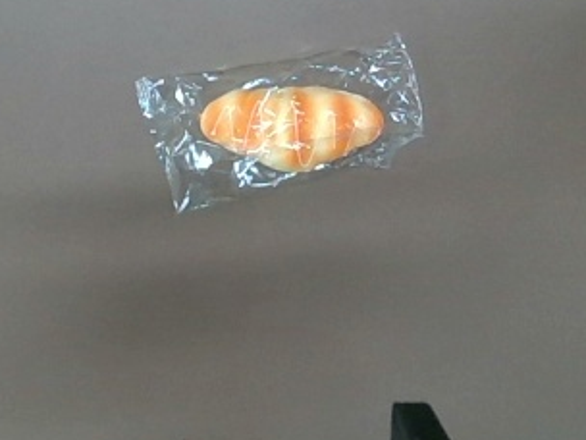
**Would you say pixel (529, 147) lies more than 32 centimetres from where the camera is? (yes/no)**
Yes

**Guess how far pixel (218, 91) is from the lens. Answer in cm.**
51.3 centimetres

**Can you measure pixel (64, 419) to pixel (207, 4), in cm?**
33.0 centimetres

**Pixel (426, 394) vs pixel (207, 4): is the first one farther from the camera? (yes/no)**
Yes

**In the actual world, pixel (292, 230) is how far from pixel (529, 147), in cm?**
18.4 centimetres

